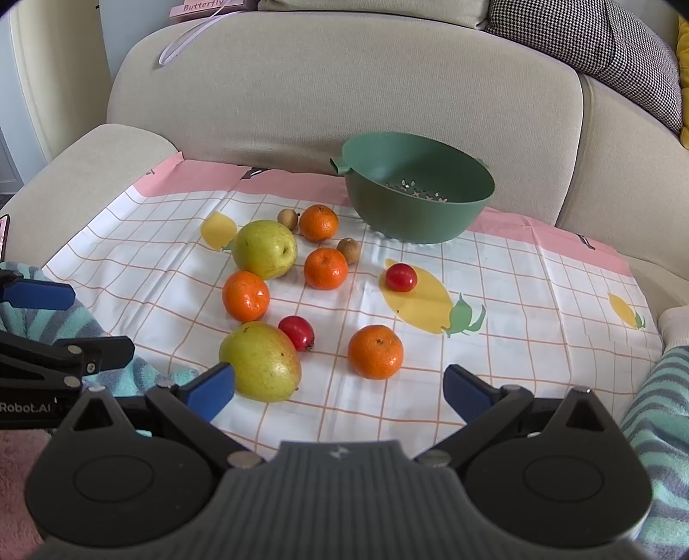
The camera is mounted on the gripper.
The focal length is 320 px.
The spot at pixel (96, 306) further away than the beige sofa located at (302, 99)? No
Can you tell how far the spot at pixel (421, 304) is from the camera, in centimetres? About 32.1 centimetres
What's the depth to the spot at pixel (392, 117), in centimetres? About 44.7 centimetres
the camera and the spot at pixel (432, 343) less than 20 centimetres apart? No
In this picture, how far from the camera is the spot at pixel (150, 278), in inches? About 12.7 inches
